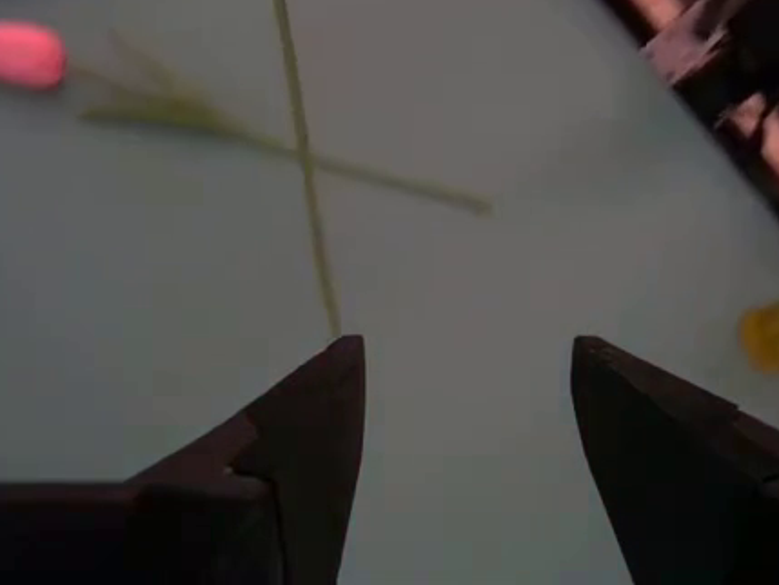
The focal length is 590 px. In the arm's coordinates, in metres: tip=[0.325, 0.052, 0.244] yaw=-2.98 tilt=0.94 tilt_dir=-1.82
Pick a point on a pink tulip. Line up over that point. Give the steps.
Pink tulip: pixel (11, 49)
Going straight down, the gripper lands at: (209, 497)
Error right in the picture ~ -0.147 m
Error up in the picture ~ 0.222 m
Picture right, in the arm's axes = (cos(yaw), sin(yaw)) = (cos(-2.98), sin(-2.98)) = (-0.987, -0.161)
Picture up, in the arm's axes = (-sin(yaw), cos(yaw)) = (0.161, -0.987)
Move = error right * picture right + error up * picture up = -0.147 * (-0.987, -0.161) + 0.222 * (0.161, -0.987) = (0.181, -0.195) m
Goal = tip + move = (0.325, 0.052) + (0.181, -0.195) = (0.506, -0.143) m
Distance to move = sqrt(0.181**2 + (-0.195)**2) = 0.266 m
Lined up already (within 0.02 m)? 0.266 >= 0.02, so no
